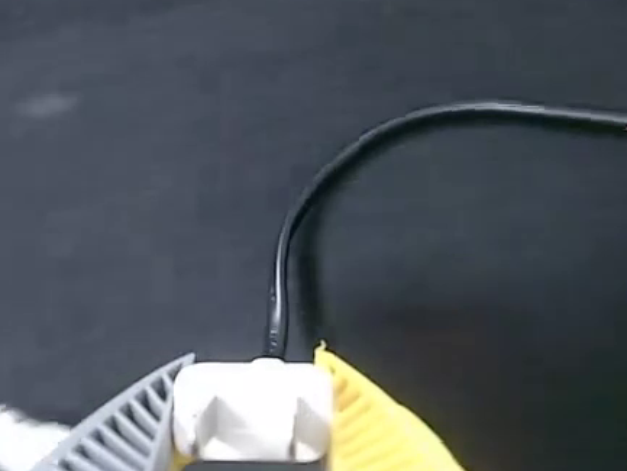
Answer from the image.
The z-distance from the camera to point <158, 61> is one hundred eighty-three millimetres.
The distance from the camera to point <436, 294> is one hundred fifty-five millimetres.
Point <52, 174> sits one hundred eighty-five millimetres from the camera.
